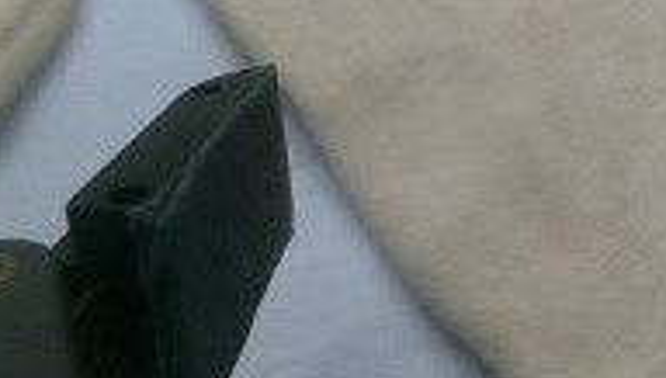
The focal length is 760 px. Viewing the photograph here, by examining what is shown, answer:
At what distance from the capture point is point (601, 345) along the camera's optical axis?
0.136m

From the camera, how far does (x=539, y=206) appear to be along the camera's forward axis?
152 millimetres

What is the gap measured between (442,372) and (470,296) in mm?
15

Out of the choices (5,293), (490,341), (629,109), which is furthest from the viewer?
(629,109)

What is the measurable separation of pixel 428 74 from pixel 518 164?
2.9 cm

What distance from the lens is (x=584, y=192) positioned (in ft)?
0.502

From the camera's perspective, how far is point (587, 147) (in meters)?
0.158

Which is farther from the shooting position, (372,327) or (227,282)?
(372,327)

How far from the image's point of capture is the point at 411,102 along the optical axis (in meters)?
0.162

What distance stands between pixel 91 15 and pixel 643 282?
133 millimetres

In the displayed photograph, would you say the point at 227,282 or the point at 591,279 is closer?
the point at 227,282

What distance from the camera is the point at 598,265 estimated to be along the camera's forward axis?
0.145m

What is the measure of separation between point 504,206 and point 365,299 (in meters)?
0.034

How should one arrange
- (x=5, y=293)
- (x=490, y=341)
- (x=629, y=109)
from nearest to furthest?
(x=5, y=293), (x=490, y=341), (x=629, y=109)

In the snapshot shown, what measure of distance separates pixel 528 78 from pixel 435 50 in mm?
22

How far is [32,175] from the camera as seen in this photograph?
16.2 centimetres

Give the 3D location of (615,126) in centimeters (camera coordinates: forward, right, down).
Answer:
(16.0, 6.3, -1.4)

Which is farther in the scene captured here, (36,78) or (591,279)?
(36,78)

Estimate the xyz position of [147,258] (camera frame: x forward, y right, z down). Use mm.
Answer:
(81, -18, 7)

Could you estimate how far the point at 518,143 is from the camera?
158mm

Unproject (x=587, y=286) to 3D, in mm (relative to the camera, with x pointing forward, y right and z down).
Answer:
(143, 50, 19)

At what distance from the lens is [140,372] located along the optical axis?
86mm
